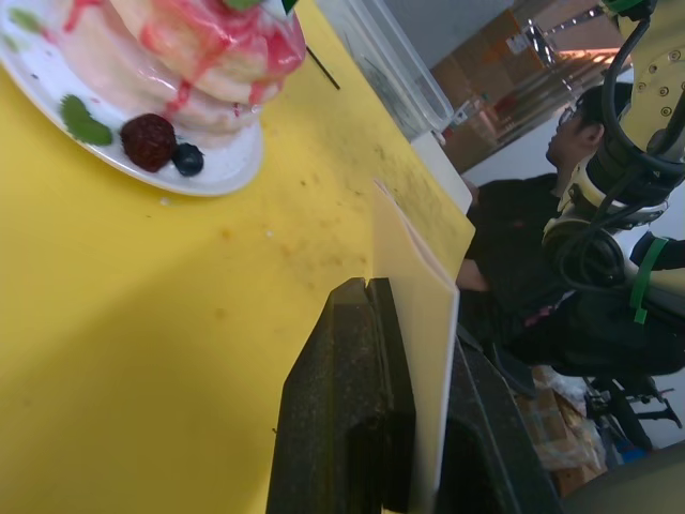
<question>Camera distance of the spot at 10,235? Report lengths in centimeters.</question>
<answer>11.8 cm</answer>
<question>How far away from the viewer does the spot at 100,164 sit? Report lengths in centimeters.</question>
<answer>15.4 cm</answer>
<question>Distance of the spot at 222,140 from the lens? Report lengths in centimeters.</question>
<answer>18.7 cm</answer>
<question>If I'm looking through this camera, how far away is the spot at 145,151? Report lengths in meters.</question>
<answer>0.150 m</answer>
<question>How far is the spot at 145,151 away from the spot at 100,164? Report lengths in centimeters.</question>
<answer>1.9 cm</answer>
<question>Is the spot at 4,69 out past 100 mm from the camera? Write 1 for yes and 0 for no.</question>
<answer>1</answer>
